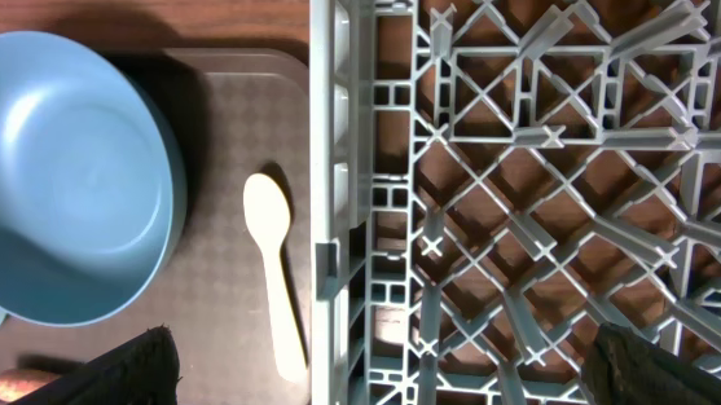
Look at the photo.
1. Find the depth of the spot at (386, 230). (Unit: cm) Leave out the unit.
29.8
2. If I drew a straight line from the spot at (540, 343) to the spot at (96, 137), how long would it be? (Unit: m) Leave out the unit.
0.343
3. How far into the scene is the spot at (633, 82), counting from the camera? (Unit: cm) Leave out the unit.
24.8
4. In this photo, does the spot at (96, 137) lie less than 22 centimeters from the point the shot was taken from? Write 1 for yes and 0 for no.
0
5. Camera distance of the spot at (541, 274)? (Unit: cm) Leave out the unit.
26.7
